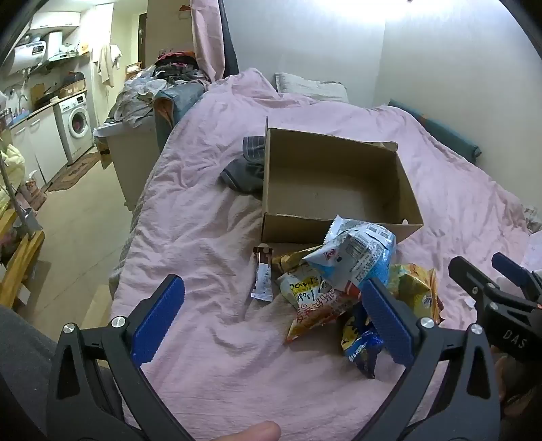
1. Please verify whether the lens is less than 20 in from pixel (268, 157).
yes
2. Note to self: check how much farther pixel (350, 101) is from the camera than pixel (211, 249).
~51.8 in
3. What's the distance to pixel (305, 350) from the camera position?
~8.3 in
